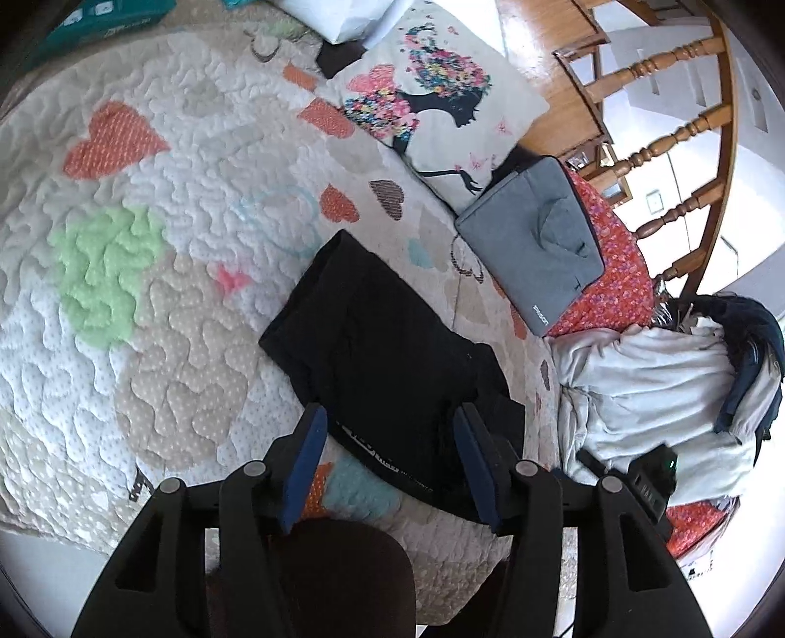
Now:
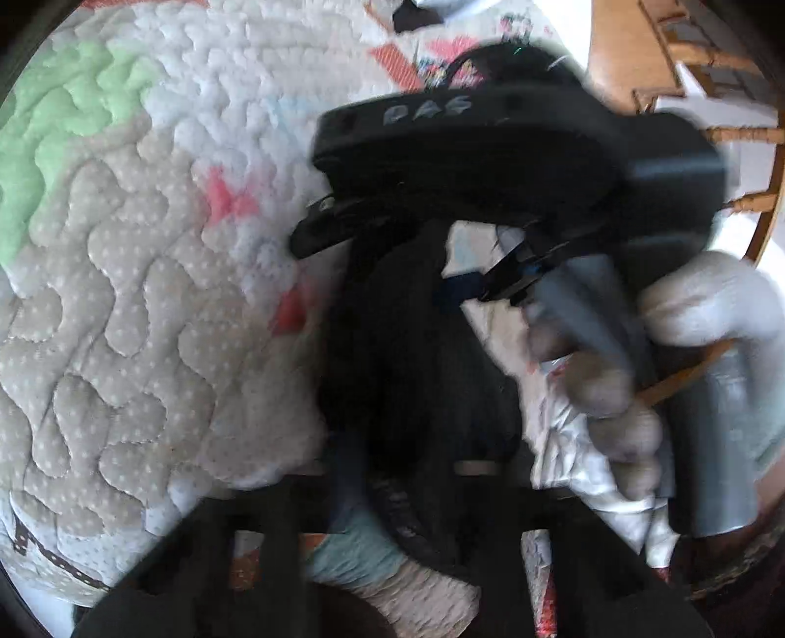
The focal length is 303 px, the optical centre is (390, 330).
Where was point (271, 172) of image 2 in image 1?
[250, 254]
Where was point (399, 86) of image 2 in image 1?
[331, 136]
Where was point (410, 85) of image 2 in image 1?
[341, 130]
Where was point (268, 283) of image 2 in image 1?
[263, 318]
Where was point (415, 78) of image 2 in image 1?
[345, 121]
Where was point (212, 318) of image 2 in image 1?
[239, 342]
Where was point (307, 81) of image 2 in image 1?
[256, 174]
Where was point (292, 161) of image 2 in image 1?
[261, 241]
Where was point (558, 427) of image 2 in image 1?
[569, 383]
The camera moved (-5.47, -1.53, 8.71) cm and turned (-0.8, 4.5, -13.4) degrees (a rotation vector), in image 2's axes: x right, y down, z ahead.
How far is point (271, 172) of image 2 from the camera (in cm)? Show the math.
In image 1: (250, 254)
Lens distortion: too large to triangulate
Estimated depth ≈ 11.7 cm
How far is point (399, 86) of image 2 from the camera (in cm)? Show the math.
In image 1: (331, 136)
Lens distortion: too large to triangulate
Estimated depth ≈ 26.7 cm
